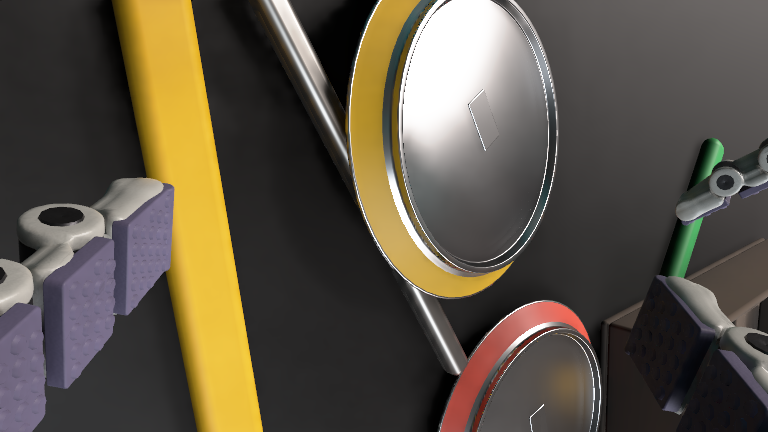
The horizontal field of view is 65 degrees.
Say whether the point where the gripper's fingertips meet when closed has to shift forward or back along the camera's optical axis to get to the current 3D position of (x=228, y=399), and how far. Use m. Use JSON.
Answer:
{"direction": "forward", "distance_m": 0.078}

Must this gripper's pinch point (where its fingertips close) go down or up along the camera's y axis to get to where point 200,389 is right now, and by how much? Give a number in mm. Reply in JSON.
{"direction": "down", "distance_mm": 50}

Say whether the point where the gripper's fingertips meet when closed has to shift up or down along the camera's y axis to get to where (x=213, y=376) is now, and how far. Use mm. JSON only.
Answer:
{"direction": "down", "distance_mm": 45}

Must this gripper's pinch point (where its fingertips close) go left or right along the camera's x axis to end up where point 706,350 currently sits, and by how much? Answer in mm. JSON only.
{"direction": "right", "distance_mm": 62}

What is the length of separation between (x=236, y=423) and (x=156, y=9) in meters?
0.150

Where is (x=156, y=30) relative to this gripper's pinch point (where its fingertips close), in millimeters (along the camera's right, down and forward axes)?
(-79, -72, 44)

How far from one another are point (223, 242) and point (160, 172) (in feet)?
0.110

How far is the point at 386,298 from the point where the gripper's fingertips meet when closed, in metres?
0.143

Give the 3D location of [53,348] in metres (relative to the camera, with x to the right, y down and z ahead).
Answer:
(-0.056, 0.023, 0.103)

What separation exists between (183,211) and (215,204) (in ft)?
0.039

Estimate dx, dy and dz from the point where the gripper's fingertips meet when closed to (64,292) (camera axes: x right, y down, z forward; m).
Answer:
(-0.058, -0.001, -0.050)

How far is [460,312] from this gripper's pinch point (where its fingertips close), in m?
0.185

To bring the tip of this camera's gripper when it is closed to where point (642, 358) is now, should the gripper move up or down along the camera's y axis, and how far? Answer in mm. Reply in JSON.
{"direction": "down", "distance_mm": 21}

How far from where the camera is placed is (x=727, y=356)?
0.385 ft

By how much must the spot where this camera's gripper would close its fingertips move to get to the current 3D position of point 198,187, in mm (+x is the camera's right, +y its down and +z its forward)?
(-70, -23, 59)

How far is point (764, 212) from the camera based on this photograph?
0.616 metres

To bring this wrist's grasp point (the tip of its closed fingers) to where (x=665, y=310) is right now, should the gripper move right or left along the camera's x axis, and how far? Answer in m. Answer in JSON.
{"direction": "right", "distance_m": 0.059}

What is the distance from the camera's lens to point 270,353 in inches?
9.87

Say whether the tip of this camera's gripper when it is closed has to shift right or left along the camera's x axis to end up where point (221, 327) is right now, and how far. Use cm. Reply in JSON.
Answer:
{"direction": "left", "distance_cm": 6.5}

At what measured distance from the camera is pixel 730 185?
0.301 meters
